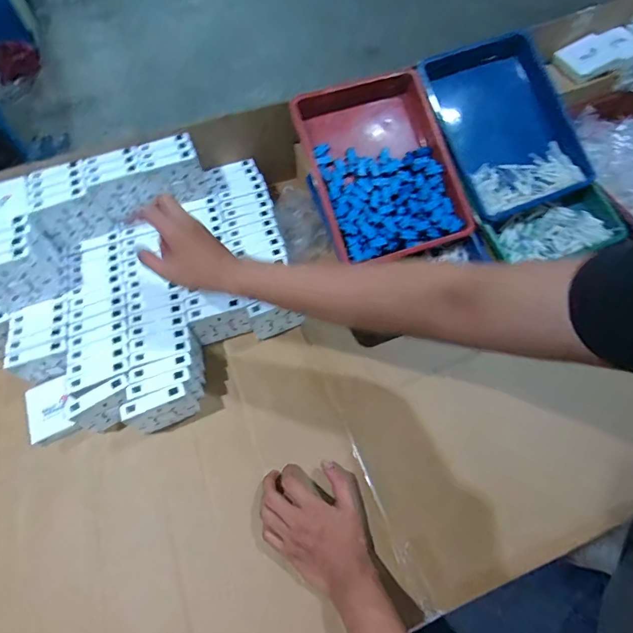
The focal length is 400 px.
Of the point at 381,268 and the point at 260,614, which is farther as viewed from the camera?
the point at 260,614

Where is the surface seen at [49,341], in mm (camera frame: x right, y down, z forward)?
(-387, 36, 571)

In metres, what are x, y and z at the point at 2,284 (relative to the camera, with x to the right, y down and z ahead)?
(-0.440, -0.046, 0.547)

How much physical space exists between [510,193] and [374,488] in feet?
1.84

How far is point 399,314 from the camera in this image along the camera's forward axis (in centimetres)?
43.9

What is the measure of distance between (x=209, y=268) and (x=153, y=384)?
19.1 cm

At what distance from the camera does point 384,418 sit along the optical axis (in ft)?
2.01

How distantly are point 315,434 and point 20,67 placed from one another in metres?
2.63

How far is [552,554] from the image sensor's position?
51.8 cm

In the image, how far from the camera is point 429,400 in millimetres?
612

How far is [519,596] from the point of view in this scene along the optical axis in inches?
19.92

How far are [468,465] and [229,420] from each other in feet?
1.16

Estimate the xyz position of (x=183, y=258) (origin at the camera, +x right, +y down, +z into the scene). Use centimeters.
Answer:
(-15.8, -6.9, 46.8)

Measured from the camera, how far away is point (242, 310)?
60.3cm

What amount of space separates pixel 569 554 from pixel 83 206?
0.82m

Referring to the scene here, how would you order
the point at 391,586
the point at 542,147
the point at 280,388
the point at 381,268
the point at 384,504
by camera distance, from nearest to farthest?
the point at 381,268
the point at 391,586
the point at 384,504
the point at 280,388
the point at 542,147

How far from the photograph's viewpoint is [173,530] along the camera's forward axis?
0.56m

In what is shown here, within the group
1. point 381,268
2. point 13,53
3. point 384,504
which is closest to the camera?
point 381,268

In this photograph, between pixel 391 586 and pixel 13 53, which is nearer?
pixel 391 586

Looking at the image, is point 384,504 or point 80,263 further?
point 80,263

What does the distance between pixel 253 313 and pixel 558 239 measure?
0.56 m

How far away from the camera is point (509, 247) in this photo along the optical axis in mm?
705

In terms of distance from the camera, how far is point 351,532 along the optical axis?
504 millimetres
